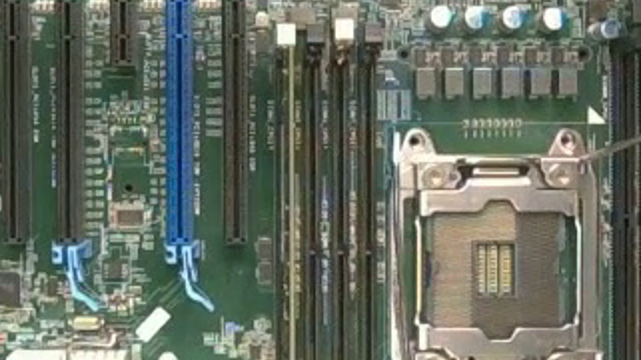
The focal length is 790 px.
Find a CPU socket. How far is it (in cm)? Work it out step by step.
Pixel: (494, 269)
Edge pixels: (390, 268), (598, 268)
Span in pixels = 598 - 390 = 208 px
Real span ≈ 7.7 cm
Distance from the camera = focal length · real span / span in pixels = 790 · 7.7 / 208 = 29.2 cm
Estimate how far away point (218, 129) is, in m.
0.29
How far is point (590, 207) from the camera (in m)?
0.29
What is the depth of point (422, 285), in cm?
28.7
